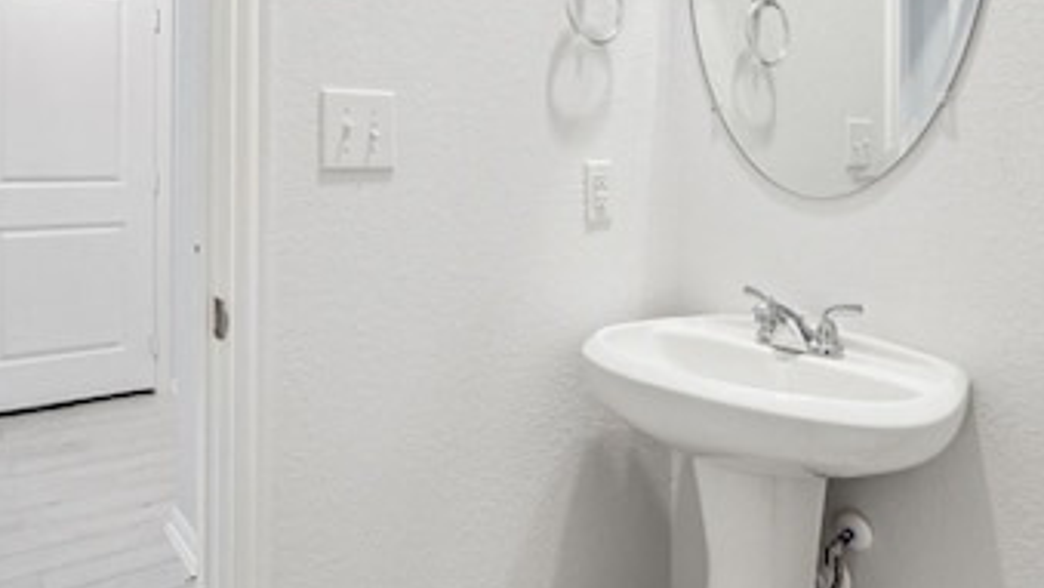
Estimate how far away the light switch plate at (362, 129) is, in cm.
116.3
